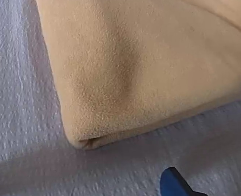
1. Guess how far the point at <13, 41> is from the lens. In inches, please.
The depth is 6.8in.
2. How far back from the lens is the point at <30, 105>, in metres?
About 0.139m.
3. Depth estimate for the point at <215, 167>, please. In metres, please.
0.144m.
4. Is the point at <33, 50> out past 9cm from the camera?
yes
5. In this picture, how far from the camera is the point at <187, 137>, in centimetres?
Its depth is about 15.3cm.
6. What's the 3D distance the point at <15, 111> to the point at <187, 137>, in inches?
My estimate is 4.7in.
